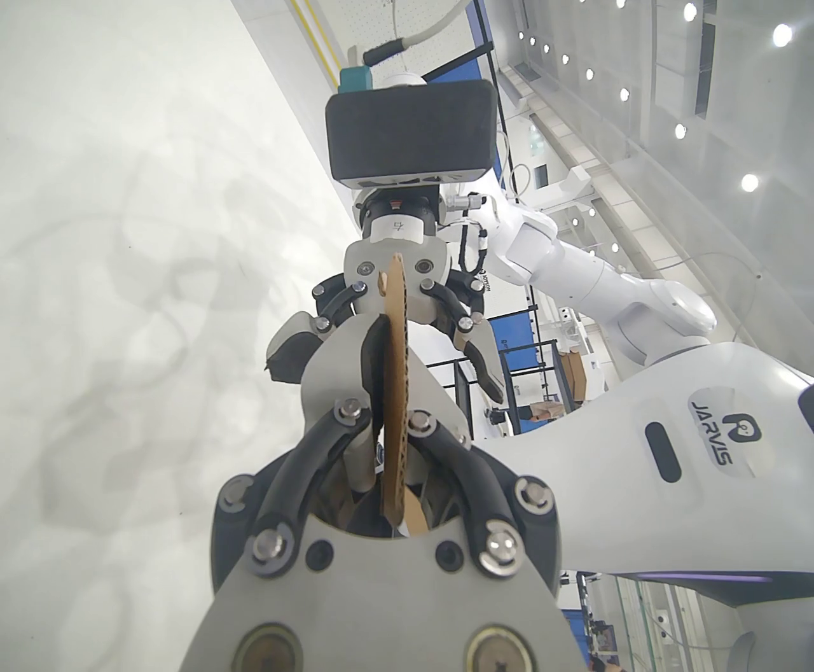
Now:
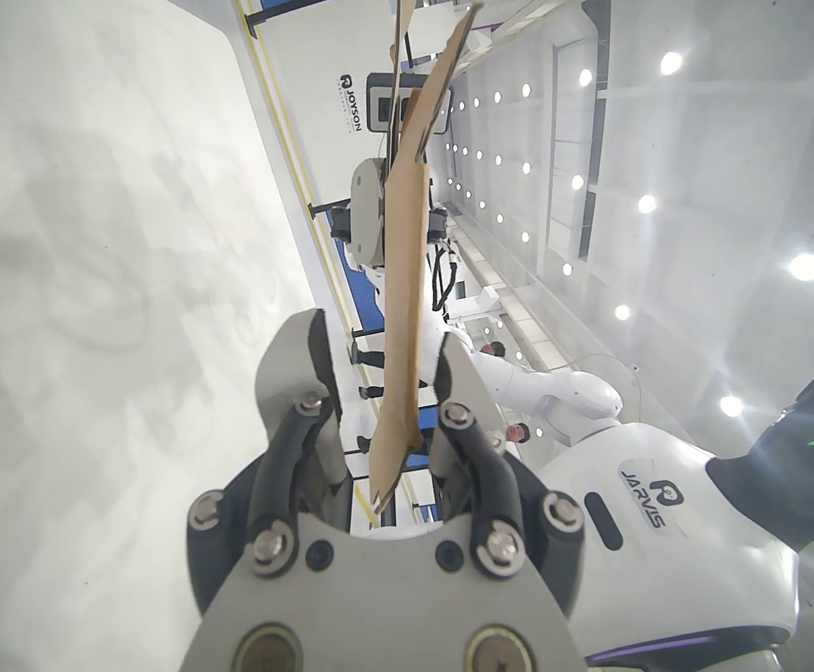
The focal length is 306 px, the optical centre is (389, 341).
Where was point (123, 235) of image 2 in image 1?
[141, 232]
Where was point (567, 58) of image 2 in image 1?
out of view
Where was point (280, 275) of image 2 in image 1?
[313, 217]
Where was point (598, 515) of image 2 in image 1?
[658, 446]
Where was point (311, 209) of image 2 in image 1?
hidden
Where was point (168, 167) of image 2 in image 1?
[166, 145]
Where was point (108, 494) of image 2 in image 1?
[185, 449]
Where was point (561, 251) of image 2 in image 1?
[672, 107]
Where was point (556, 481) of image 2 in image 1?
[617, 409]
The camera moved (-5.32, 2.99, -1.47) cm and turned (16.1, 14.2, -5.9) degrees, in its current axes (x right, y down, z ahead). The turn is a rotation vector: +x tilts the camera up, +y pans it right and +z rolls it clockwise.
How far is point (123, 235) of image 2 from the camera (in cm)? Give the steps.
In image 1: (141, 232)
Lens distortion: too large to triangulate
Depth ≈ 22.0 cm
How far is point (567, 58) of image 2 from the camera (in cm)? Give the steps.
In image 1: out of view, so can't triangulate
Depth ≈ 381.6 cm
